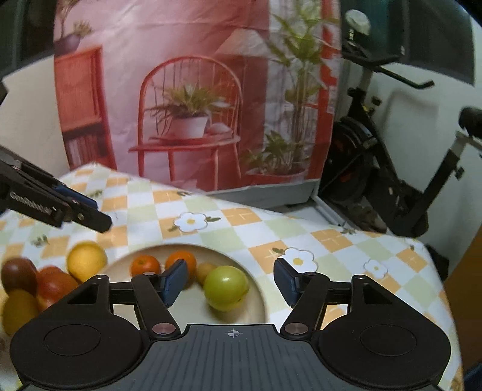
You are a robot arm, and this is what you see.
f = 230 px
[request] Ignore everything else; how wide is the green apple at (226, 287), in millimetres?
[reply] I'd say 42mm.
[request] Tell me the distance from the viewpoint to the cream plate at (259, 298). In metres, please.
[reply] Approximately 0.213m.
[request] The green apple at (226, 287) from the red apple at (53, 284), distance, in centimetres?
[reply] They're about 18.3cm apart.
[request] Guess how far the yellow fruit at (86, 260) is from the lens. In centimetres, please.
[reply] Roughly 21.7cm from the viewpoint.
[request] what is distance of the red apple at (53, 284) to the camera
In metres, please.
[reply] About 0.170m from the camera.
